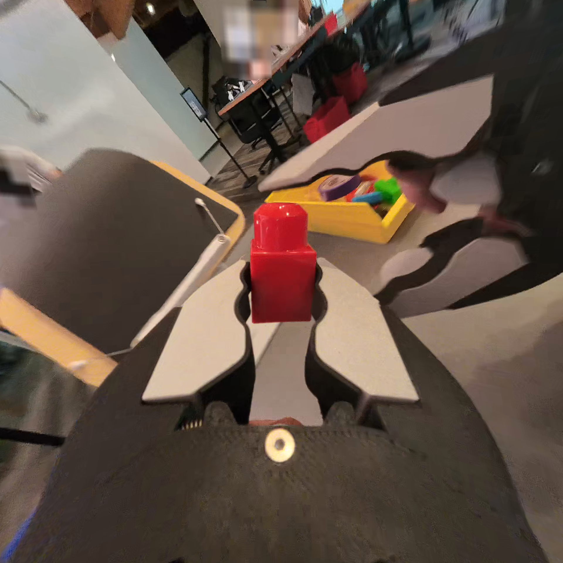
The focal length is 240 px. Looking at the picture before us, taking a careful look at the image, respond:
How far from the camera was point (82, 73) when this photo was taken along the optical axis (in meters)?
3.328

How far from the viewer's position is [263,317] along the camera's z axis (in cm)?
12.0

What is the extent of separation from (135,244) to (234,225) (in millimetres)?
158

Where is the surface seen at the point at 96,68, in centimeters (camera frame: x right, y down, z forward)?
(-267.4, -307.5, 340.5)

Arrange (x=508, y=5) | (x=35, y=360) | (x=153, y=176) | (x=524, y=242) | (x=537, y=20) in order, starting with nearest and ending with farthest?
1. (x=537, y=20)
2. (x=524, y=242)
3. (x=153, y=176)
4. (x=508, y=5)
5. (x=35, y=360)

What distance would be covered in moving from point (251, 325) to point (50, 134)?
15.237 ft

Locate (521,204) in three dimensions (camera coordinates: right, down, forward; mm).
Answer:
(104, -33, 102)

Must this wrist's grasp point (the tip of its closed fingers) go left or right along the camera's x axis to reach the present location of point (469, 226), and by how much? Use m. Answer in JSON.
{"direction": "right", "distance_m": 0.097}

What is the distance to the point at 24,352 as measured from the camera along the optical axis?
4425mm

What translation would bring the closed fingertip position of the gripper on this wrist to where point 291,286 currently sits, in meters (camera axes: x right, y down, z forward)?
(0.004, 0.013, -0.028)

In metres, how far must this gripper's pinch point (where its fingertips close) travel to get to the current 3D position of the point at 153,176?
0.395

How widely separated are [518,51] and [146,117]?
5.169 m

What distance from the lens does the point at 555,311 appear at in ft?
0.782

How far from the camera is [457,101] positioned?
0.304 feet

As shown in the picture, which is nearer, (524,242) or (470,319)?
(524,242)

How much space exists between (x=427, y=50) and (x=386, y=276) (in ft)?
12.761

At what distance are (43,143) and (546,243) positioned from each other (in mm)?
4912

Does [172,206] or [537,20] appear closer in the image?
[537,20]

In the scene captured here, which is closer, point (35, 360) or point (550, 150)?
point (550, 150)

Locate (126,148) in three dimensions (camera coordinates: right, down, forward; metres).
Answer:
(-2.482, -2.134, 3.790)

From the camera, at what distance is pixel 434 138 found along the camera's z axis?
9.8 cm

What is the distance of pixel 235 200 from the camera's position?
10.608 feet

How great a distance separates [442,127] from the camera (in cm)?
9.7

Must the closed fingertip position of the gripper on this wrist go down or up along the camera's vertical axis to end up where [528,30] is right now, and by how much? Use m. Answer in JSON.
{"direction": "up", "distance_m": 0.078}

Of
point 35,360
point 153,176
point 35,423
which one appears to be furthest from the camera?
point 35,360

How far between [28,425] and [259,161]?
4.438 m

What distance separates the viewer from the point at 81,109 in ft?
11.101
